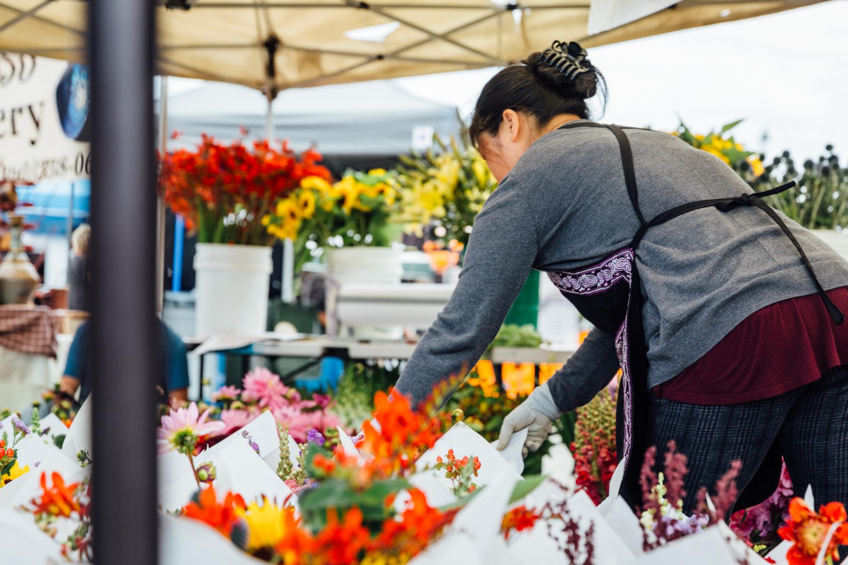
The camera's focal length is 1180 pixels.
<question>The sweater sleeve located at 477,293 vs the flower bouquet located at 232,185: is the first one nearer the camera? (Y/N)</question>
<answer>Y</answer>
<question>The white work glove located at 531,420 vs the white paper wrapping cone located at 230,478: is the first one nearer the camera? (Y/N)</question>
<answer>N</answer>
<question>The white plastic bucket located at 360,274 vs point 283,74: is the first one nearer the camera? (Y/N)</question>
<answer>Y</answer>
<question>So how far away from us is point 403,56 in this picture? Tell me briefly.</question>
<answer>The estimated depth of point 403,56 from the camera is 475.6 centimeters.</answer>
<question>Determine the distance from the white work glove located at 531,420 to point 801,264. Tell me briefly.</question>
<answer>As the crow flies, the white work glove located at 531,420 to point 801,264 is 73.3 centimeters.</answer>
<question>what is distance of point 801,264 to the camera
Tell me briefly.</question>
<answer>In this image, the depth of point 801,264 is roughly 219.2 centimeters.</answer>
